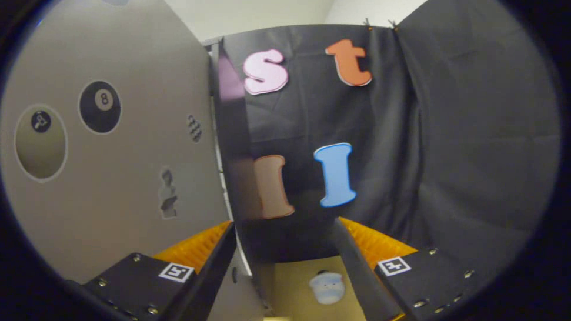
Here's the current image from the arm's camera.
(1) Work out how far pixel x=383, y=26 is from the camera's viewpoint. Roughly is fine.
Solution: 0.62 m.
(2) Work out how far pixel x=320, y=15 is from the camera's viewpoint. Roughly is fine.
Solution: 1.27 m.
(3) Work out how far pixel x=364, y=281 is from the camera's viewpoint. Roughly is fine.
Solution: 0.07 m.
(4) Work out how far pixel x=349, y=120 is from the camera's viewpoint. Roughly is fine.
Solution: 0.68 m.
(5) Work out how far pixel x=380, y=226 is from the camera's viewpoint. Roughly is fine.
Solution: 0.71 m.
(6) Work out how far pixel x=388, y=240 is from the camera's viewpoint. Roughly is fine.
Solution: 0.10 m.
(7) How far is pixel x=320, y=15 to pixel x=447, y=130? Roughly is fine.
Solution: The distance is about 1.64 m.
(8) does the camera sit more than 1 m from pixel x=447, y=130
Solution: No
